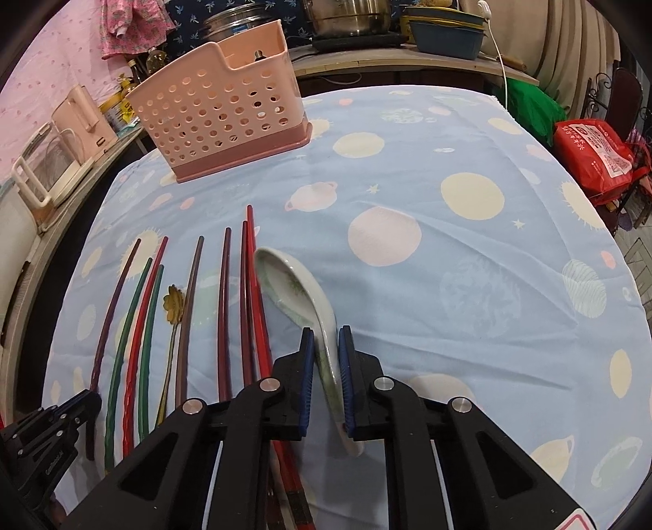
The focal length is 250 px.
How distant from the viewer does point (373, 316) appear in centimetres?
13.1

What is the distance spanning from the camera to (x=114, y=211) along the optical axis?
30.1 centimetres

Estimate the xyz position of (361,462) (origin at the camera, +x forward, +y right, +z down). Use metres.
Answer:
(0.092, 0.016, 0.087)

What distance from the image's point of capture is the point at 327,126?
261mm

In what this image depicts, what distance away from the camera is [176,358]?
140 millimetres

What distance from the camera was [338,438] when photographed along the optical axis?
10.1 centimetres

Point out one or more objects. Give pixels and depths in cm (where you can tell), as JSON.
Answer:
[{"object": "basket", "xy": [220, 118], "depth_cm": 20.9}, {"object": "red bag", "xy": [590, 159]}, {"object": "blue tub", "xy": [443, 36]}, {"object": "white ceramic spoon", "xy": [294, 281], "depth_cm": 13.5}]

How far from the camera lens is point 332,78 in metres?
0.49

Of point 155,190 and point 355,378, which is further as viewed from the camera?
point 155,190

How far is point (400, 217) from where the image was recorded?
0.16 m

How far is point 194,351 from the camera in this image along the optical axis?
0.459ft

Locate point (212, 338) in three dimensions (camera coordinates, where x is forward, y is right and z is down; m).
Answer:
(0.143, -0.072, 0.040)

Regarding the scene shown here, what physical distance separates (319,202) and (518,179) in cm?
17.8

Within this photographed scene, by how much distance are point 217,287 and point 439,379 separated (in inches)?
5.82

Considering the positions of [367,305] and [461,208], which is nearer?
[367,305]

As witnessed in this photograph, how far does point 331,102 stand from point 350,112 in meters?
0.06

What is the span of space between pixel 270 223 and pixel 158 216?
0.17 m

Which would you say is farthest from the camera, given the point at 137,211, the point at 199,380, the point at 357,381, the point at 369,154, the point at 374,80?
the point at 374,80
